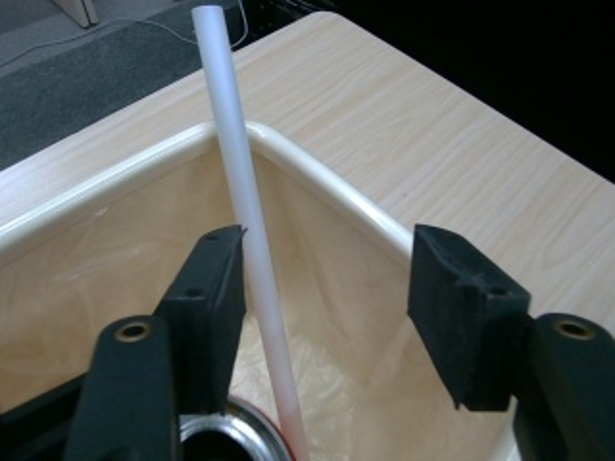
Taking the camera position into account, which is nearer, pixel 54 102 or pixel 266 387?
pixel 266 387

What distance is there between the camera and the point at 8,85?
1.238 m

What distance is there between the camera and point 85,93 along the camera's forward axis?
49.34 inches

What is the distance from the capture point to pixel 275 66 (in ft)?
1.379

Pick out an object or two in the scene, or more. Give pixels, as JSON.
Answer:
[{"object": "white tube", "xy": [246, 221]}]

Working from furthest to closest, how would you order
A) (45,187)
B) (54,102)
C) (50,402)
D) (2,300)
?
(54,102) > (45,187) > (2,300) > (50,402)

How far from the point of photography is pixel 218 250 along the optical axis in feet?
0.305

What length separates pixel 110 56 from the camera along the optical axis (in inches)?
53.31

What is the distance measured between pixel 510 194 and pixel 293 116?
20.3 centimetres

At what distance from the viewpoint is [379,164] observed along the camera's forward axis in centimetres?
36.3

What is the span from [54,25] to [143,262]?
162.6 cm

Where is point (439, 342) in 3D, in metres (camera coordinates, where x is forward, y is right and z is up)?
(0.089, 0.028, -0.024)

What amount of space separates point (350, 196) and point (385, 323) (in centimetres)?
6.8

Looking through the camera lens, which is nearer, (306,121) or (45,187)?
(45,187)

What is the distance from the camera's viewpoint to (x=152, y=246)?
185 mm

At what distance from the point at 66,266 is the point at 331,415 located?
0.170m

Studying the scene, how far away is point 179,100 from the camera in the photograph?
1.251 ft

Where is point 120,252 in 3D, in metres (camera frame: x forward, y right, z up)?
(0.172, -0.078, -0.009)
